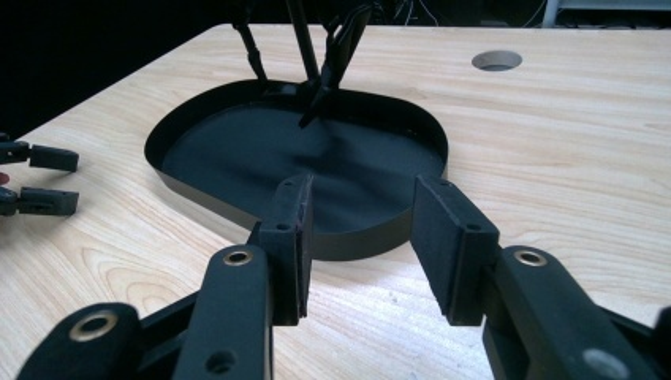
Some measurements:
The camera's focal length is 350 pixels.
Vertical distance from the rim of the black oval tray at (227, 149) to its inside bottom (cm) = 2.7 centimeters
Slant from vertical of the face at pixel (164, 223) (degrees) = 90 deg
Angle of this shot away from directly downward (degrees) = 47 deg
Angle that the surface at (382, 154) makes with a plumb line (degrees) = 90 deg
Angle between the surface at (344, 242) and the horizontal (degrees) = 88 deg
